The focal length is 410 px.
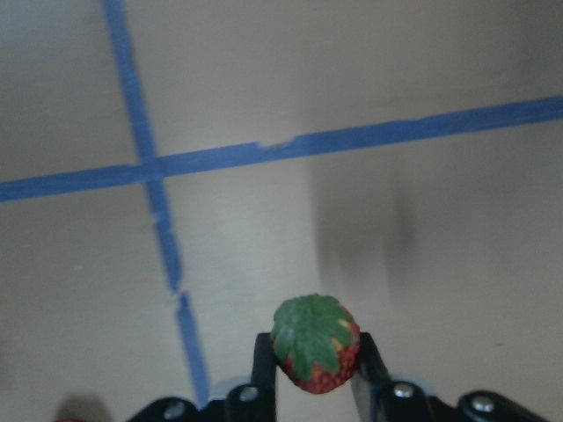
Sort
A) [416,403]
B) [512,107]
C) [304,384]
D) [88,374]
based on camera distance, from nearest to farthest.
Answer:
[416,403] → [304,384] → [512,107] → [88,374]

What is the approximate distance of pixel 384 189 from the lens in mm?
189

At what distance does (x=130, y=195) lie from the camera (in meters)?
0.201

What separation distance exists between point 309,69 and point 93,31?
101 mm

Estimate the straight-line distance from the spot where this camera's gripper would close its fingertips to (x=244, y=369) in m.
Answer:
0.067

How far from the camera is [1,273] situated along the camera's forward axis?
0.708ft

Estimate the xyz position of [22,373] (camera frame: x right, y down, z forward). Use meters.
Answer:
(-0.146, 0.090, 0.227)

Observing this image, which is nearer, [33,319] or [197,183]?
[197,183]

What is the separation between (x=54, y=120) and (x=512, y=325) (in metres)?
0.242

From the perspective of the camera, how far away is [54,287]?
0.214 meters

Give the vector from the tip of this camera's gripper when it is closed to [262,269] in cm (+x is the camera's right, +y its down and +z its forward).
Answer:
(-2.2, -3.0, 4.1)

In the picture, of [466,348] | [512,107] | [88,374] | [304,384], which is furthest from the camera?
[88,374]

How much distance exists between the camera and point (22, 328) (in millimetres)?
221

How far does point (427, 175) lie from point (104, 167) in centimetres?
15.3

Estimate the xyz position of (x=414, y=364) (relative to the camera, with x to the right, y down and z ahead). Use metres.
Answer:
(0.066, 0.076, 0.204)

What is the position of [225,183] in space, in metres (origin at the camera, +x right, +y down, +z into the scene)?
(-0.027, -0.014, 0.195)

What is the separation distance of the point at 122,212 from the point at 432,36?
0.164 meters

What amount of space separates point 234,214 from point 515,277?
136 millimetres

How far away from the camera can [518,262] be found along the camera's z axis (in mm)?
189

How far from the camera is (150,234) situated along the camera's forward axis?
0.203m

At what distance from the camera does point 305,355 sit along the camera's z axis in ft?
0.437

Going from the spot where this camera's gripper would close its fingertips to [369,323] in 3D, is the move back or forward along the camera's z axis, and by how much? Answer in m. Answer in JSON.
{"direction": "forward", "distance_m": 0.042}

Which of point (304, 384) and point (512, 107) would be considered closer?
point (304, 384)

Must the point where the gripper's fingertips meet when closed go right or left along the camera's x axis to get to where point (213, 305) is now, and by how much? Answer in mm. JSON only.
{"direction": "left", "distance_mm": 48}

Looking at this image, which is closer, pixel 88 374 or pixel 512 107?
pixel 512 107

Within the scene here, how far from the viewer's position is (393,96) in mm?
180

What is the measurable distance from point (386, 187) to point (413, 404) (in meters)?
0.103
